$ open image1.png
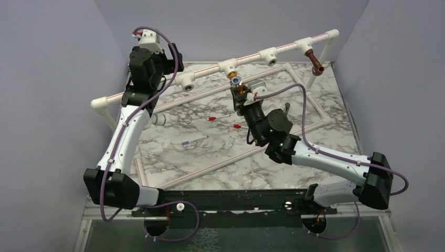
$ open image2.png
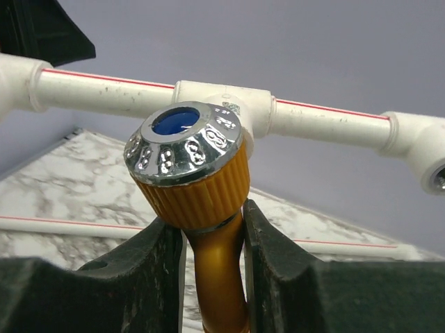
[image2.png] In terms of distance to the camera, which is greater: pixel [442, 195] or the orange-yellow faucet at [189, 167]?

Pixel [442, 195].

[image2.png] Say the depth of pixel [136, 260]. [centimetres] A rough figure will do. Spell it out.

Eight centimetres.

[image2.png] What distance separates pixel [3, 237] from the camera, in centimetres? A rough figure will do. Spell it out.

Fifty-three centimetres.

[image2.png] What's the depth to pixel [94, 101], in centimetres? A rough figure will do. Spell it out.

Nineteen centimetres.

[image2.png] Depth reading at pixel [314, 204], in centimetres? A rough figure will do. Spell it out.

Seventy-one centimetres.

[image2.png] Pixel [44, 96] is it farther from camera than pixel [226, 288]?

Yes.

